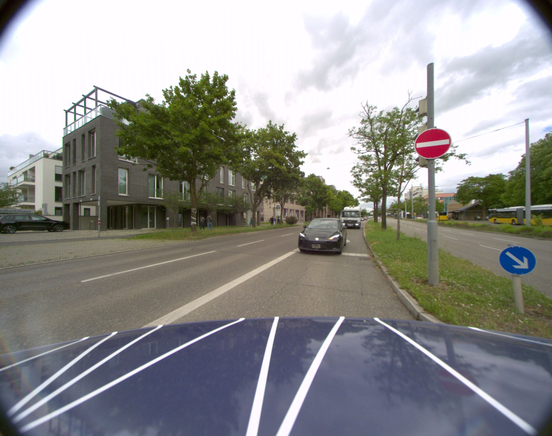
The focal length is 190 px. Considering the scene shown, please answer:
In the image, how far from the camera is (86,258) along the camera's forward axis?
726 cm

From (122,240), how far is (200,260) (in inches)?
352

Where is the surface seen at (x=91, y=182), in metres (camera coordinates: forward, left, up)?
(18.16, 17.39, 3.47)

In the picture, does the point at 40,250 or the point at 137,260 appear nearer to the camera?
the point at 137,260

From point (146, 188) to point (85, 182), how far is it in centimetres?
541

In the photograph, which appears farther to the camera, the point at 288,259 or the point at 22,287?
the point at 288,259

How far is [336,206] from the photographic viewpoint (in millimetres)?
65535

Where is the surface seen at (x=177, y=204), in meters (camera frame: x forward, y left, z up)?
(20.25, 10.44, 1.59)

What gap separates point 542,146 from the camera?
3195cm

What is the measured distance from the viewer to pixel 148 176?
20.8m

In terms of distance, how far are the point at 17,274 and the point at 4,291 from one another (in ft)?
5.92

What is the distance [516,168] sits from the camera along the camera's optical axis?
38.2 m

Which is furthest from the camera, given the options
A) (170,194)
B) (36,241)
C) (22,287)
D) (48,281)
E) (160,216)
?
(160,216)

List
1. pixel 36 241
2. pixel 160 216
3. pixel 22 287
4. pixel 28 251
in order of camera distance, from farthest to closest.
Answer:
pixel 160 216, pixel 36 241, pixel 28 251, pixel 22 287

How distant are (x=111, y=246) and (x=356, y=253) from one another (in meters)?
12.7

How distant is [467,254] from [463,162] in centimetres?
425

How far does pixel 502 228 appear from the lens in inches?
776

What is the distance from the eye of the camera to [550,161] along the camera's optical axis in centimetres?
2634

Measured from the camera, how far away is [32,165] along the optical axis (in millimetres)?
28512

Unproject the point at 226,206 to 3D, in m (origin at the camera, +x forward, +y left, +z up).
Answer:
(27.60, 7.20, 1.98)

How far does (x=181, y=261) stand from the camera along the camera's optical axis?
23.2 ft

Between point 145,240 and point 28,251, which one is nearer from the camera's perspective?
point 28,251

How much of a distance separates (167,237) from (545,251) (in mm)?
21896
